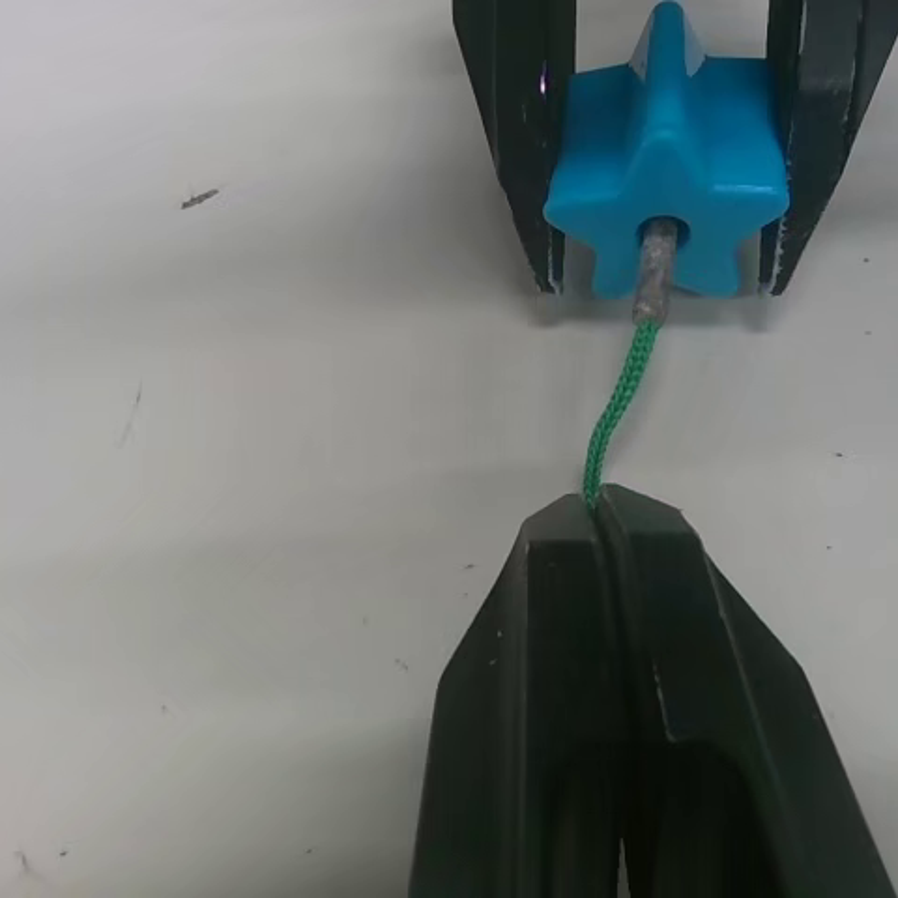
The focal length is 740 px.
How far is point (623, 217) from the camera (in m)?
0.10
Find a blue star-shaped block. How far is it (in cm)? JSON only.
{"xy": [670, 131], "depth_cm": 9.0}
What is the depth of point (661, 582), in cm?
7.0
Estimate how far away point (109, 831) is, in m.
0.09
